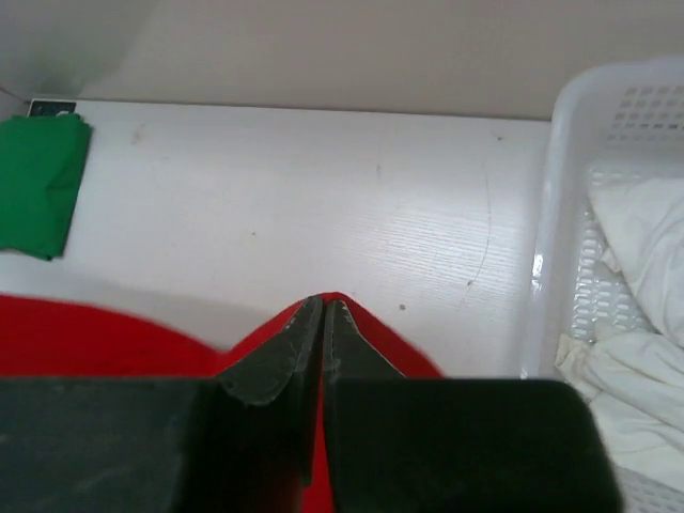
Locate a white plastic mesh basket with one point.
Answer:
(560,236)

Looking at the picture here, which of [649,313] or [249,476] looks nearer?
[249,476]

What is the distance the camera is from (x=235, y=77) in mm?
485

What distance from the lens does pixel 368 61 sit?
40.1 centimetres

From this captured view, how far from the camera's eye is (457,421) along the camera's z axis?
0.03 meters

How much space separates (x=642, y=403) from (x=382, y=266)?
262mm

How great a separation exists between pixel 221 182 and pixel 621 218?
45.7cm

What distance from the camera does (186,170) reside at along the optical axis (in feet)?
1.90

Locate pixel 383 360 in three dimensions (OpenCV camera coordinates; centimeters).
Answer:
(0.9, 2.1, 9.1)

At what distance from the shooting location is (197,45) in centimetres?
44.1

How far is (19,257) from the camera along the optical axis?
2.192 feet

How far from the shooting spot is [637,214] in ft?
1.22

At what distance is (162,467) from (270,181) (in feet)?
1.70

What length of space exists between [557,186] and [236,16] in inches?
12.56

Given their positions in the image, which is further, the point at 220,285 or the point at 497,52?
the point at 220,285

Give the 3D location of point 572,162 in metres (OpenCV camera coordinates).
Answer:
(0.196, -0.085, 0.354)

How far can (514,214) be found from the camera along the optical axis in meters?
0.43

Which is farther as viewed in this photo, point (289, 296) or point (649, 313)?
point (289, 296)
